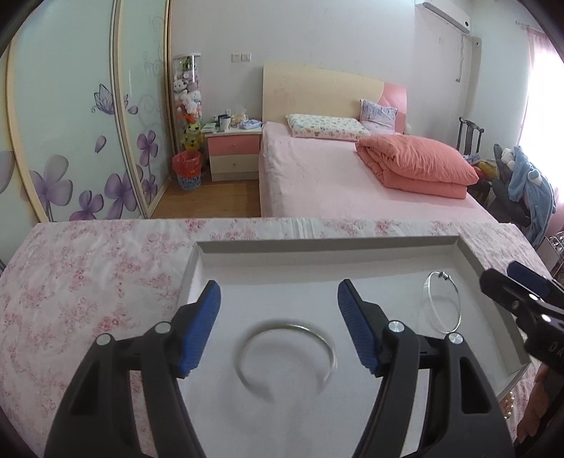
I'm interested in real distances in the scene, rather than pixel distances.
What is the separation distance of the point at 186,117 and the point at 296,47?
116.0 centimetres

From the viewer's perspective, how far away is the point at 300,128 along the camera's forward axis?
1507 mm

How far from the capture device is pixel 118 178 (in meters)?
1.04

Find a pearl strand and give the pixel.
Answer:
(509,404)

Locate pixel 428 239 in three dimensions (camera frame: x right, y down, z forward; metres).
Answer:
(0.177, 0.012, 0.222)

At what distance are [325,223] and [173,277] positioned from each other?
0.638 feet

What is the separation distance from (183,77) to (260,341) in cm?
194.8

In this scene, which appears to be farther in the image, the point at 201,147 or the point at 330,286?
the point at 201,147

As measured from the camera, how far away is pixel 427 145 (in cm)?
98.9

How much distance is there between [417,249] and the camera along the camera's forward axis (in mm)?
224

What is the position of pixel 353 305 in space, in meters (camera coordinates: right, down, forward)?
(0.031, 0.033, 0.088)

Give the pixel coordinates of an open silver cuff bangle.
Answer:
(286, 351)

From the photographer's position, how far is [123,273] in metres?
0.19

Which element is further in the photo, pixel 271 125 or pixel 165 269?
pixel 271 125

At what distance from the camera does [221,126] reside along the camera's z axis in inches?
64.37

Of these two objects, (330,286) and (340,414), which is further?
(330,286)

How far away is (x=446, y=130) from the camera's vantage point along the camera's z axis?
6.573ft

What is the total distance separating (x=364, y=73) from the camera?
1622 millimetres

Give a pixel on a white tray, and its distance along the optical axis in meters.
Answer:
(316, 247), 0.210 meters

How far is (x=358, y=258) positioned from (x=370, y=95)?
2.13m
